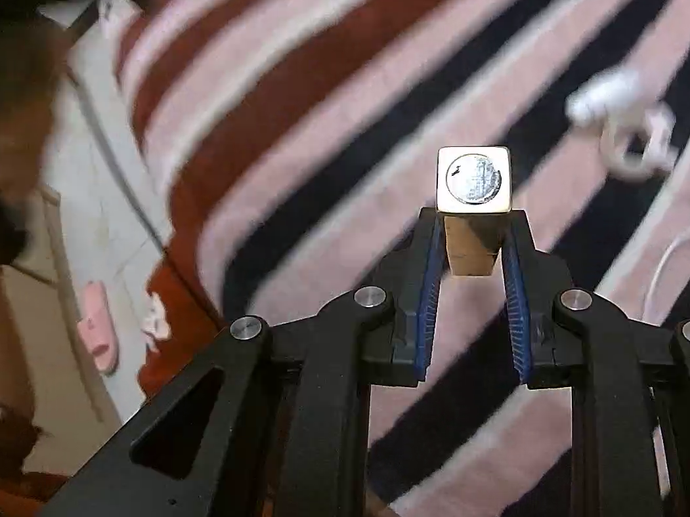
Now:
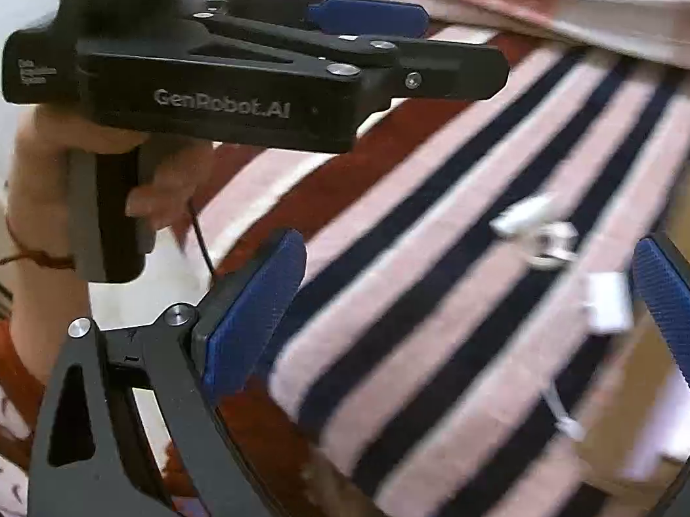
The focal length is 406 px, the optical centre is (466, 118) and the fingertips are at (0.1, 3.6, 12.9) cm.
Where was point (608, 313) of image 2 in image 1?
out of view
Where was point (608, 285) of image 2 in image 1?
out of view
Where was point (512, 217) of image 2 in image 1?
[592, 96]
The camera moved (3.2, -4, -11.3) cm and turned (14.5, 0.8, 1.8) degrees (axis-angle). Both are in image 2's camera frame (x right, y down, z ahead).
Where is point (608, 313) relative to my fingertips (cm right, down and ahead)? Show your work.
Match in image 1: out of view, so can't triangulate
Estimated depth ≈ 27.2 cm
Right of the camera ≈ 10.9 cm
Down from the camera ≈ 15.0 cm
From the fingertips = (right, down, depth) - fingertips = (10.9, 15.0, 27.2) - (0.1, 3.6, 12.9) = (10.8, 11.4, 14.3) cm
Is that point where the fingertips would close? no
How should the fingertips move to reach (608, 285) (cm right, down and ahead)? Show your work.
Match in image 1: out of view, so can't triangulate
Estimated depth ≈ 29.1 cm
Right of the camera ≈ 11.4 cm
Down from the camera ≈ 13.3 cm
From the fingertips = (right, down, depth) - fingertips = (11.4, 13.3, 29.1) - (0.1, 3.6, 12.9) = (11.3, 9.7, 16.2) cm
Is that point where the fingertips would close? no
